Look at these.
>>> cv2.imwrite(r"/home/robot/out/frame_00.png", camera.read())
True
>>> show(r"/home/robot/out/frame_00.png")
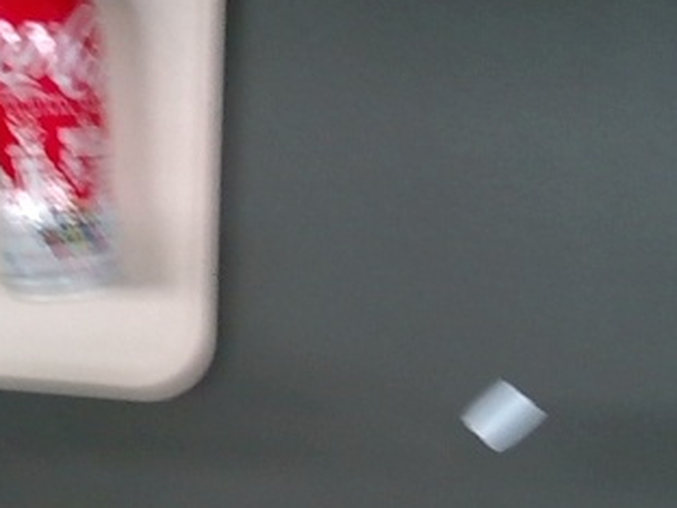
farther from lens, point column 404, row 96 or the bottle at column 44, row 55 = point column 404, row 96
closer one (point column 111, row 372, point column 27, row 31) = point column 27, row 31
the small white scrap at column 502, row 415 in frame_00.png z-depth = 39.5 centimetres
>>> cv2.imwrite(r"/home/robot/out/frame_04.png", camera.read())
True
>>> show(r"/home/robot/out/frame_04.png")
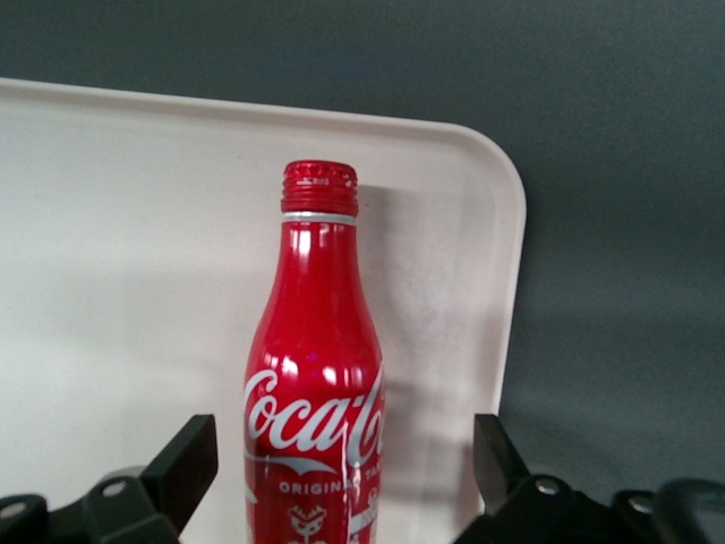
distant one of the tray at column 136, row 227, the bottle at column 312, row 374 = the tray
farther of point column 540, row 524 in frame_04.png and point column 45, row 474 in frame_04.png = point column 45, row 474 in frame_04.png
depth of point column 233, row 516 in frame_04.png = 19.6 centimetres
